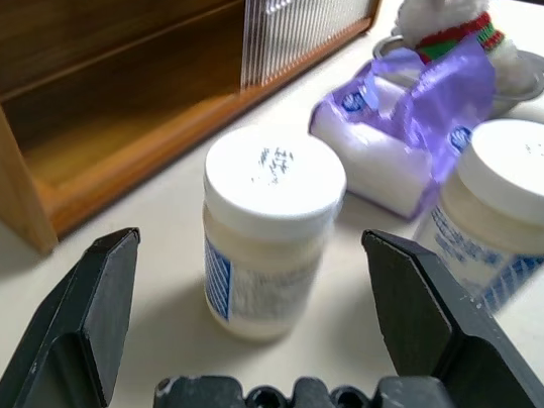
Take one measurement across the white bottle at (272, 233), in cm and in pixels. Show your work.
True size ≈ 5.1 cm
Edges: (205, 233), (330, 233)
Apparent size = 330 − 205 = 125 px
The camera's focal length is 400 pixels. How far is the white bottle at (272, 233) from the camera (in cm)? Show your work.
Distance = focal length × true size ÷ apparent size = 400 × 5.1 ÷ 125 = 16.3 cm
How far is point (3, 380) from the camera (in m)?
0.061
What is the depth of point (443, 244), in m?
0.185
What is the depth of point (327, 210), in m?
0.146
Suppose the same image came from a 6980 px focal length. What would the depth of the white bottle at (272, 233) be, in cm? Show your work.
Distance = focal length × true size ÷ apparent size = 6980 × 5.1 ÷ 125 = 284.8 cm
